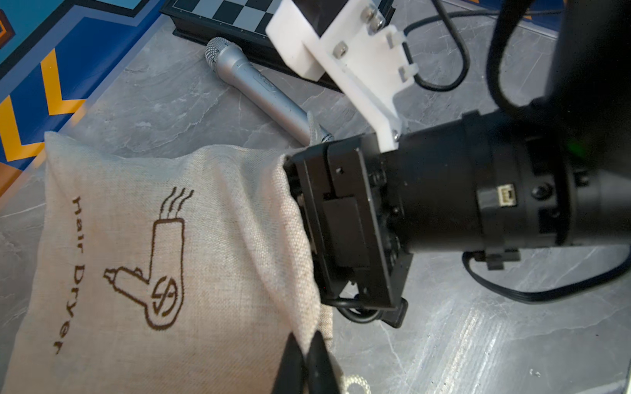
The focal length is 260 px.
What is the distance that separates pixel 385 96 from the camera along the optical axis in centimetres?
13.3

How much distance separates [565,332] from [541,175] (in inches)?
10.73

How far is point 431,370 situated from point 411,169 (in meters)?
0.24

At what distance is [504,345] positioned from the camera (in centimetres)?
26.2

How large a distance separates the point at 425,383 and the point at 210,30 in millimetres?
484

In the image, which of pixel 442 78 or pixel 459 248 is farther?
pixel 442 78

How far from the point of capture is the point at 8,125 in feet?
1.13

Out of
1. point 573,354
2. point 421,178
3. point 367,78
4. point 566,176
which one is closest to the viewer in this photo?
point 566,176

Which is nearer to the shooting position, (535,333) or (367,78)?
(367,78)

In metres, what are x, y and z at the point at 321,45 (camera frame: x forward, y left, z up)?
(0.124, -0.003, 0.067)

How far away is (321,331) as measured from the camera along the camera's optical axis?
0.306 feet

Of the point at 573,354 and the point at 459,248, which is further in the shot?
the point at 573,354

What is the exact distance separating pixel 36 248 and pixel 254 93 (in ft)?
1.11

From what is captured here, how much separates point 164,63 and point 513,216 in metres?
0.48

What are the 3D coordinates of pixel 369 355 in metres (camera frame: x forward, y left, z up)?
(0.265, -0.055, -0.152)

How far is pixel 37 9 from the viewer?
0.32 m

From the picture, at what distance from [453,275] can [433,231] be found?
20.9cm

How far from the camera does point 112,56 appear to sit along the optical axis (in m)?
0.42

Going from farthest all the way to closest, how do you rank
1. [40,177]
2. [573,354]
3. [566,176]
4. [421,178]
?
1. [40,177]
2. [573,354]
3. [421,178]
4. [566,176]

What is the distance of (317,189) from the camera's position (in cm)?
11.0

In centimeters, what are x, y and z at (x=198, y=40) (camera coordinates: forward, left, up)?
(39.7, 18.2, 22.7)

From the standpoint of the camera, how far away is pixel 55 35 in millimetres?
348

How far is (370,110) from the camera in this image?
125mm
